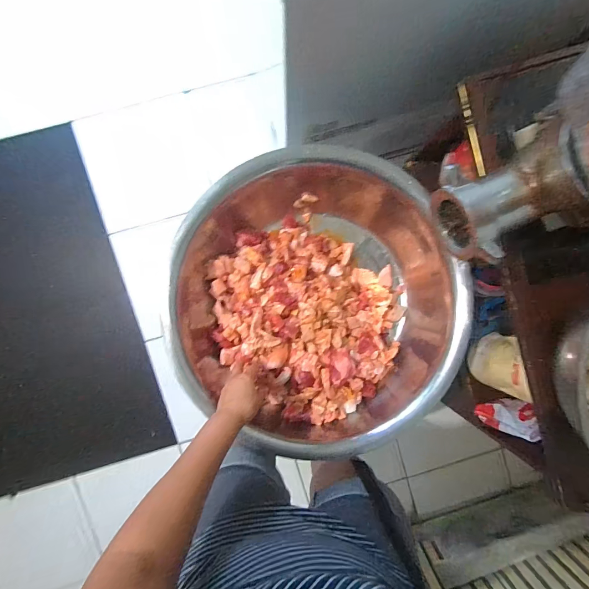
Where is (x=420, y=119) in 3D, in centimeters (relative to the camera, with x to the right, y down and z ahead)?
(34.2, -47.0, 91.8)

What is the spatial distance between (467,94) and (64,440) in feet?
6.11

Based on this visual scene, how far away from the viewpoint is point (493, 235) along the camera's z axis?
1.197 ft

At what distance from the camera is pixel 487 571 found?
1.06 metres

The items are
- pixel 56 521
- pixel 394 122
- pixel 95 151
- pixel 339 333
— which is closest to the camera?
pixel 339 333

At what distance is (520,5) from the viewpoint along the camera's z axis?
69.4 centimetres

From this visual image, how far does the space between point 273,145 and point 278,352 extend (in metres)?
0.93

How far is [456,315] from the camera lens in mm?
674

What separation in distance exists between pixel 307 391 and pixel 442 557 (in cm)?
95.2

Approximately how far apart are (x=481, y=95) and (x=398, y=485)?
128.0 cm

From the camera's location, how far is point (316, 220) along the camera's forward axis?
81.6 cm

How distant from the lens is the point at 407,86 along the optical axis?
2.907 ft

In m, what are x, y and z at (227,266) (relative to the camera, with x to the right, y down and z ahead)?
(-0.149, -0.061, 0.761)

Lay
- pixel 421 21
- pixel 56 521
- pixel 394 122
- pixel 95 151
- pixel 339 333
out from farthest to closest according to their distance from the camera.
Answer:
1. pixel 56 521
2. pixel 95 151
3. pixel 394 122
4. pixel 421 21
5. pixel 339 333

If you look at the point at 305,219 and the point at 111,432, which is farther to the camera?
the point at 111,432

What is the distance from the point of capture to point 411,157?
79.4cm

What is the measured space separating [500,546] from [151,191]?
5.877ft

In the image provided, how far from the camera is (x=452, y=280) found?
2.233 ft

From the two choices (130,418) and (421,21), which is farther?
(130,418)

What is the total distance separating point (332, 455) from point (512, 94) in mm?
684

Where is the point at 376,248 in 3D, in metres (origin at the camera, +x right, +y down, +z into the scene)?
(0.198, -0.108, 0.806)

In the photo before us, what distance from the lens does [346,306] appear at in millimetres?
737

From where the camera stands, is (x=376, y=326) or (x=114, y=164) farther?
(x=114, y=164)
